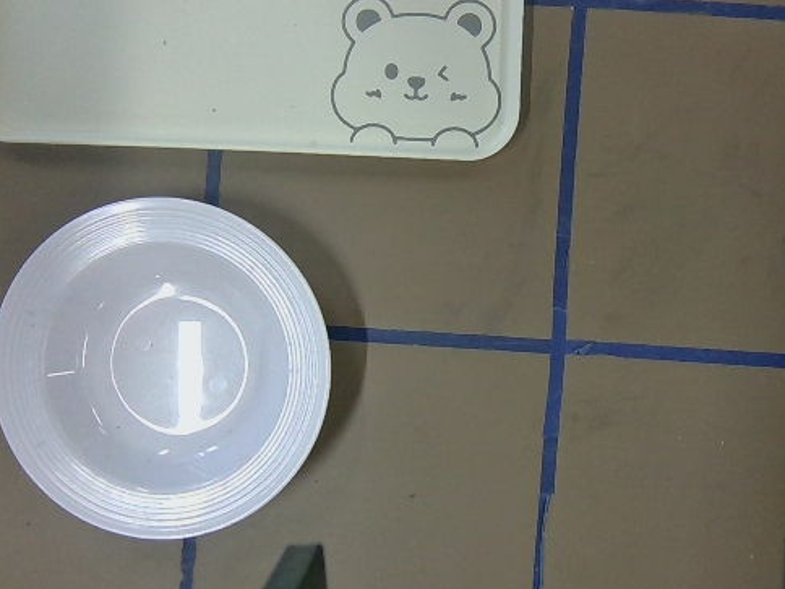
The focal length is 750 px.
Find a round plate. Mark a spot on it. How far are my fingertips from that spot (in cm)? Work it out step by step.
Where the fingertips would meet: at (551, 562), depth ~ 16.0 cm
Round plate: at (161, 349), depth ~ 51.7 cm
Ahead = object depth - fingertip depth = 51.7 - 16.0 = 35.7 cm
Right of the fingertips ~ -24.5 cm
Down from the fingertips ~ -1.2 cm
Straight-line distance = sqrt(ahead**2 + right**2 + down**2) = sqrt(35.7**2 + (-24.5)**2 + (-1.2)**2) = 43.3 cm
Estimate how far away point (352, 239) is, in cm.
52.2
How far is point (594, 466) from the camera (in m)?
0.525
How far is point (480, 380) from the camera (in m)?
0.524
